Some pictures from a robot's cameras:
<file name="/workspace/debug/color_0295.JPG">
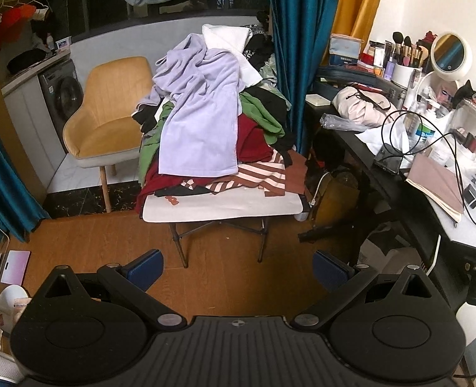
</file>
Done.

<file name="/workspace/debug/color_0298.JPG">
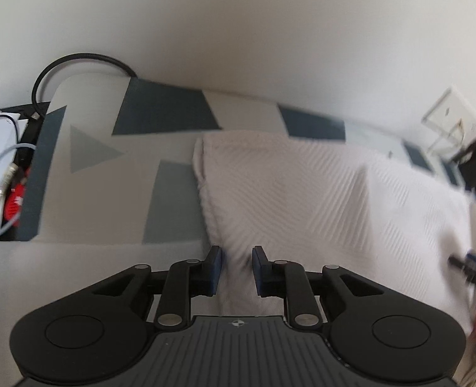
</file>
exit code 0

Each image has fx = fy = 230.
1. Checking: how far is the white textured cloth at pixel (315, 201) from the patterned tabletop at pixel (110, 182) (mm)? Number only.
173
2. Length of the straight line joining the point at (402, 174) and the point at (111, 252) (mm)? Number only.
361
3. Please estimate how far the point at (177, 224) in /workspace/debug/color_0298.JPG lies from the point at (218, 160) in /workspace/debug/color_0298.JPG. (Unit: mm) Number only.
67
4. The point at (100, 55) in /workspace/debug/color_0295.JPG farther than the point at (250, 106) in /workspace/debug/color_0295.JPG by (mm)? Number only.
1035
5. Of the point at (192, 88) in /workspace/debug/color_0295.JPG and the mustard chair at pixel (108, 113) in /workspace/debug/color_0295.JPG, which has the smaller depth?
point at (192, 88) in /workspace/debug/color_0295.JPG
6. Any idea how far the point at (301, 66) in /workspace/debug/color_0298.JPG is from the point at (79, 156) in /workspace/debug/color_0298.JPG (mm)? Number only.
259
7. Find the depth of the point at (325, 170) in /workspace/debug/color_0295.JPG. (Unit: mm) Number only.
1092
